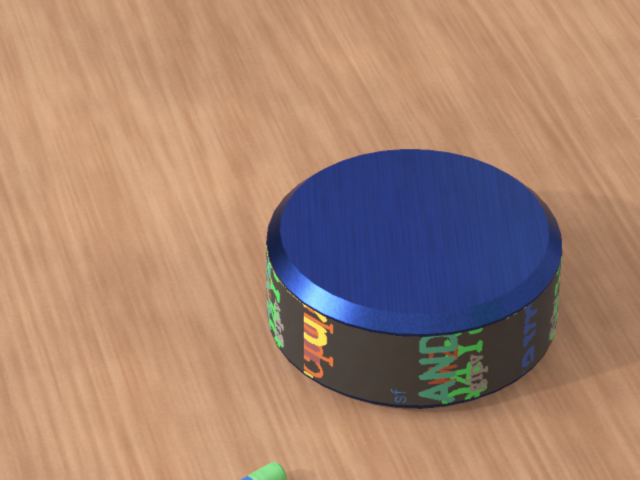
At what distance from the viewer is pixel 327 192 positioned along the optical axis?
0.71 metres

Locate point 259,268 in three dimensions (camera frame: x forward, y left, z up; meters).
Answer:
(0.741, 0.018, -0.009)

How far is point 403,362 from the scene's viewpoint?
2.216 ft

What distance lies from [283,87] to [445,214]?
130 millimetres

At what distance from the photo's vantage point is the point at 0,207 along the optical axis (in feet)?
2.51

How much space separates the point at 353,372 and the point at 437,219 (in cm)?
5.3

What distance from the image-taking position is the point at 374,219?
0.70m

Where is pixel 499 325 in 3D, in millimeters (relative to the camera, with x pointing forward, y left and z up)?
(675, -50, -24)

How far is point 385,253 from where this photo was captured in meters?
0.69

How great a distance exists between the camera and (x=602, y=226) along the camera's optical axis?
758 mm

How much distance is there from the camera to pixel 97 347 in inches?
28.04

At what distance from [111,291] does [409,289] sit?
103 millimetres

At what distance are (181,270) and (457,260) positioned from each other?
0.316ft

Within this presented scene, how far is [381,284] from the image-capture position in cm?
68.0

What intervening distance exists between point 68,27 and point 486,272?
226 millimetres

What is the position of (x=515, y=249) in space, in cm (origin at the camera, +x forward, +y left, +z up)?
(69.2, -5.5, -0.3)

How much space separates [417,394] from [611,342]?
2.65 inches

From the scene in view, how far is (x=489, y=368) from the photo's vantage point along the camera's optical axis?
26.91 inches
